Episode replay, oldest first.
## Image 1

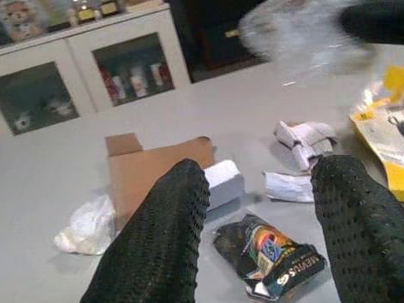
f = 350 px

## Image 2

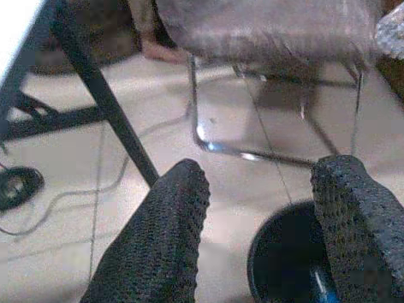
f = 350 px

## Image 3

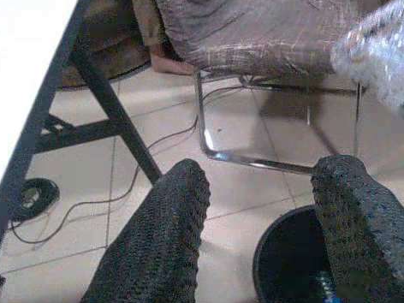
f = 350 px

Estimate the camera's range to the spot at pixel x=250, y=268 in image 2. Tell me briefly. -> Roughly 56.2 centimeters.
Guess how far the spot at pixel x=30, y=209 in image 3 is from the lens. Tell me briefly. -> It's 113.0 centimeters away.
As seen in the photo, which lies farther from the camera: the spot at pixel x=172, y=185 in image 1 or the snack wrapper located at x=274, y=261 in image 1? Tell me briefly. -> The snack wrapper located at x=274, y=261 in image 1 is the more distant one.
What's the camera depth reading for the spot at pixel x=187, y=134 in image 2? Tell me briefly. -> It's roughly 112.7 centimeters from the lens.
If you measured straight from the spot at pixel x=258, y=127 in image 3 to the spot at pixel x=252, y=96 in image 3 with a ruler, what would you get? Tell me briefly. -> That's roughly 16.4 centimeters.
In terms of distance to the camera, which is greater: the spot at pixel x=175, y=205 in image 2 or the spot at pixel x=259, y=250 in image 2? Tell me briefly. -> Farther: the spot at pixel x=259, y=250 in image 2
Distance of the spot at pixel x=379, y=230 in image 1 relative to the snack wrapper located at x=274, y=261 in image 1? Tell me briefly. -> It's about 22.1 centimeters.
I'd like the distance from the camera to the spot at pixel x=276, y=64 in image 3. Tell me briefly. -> Maybe 75.4 centimeters.
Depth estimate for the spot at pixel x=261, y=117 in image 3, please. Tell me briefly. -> Somewhere near 117.2 centimeters.
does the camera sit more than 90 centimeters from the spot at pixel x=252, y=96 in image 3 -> Yes.
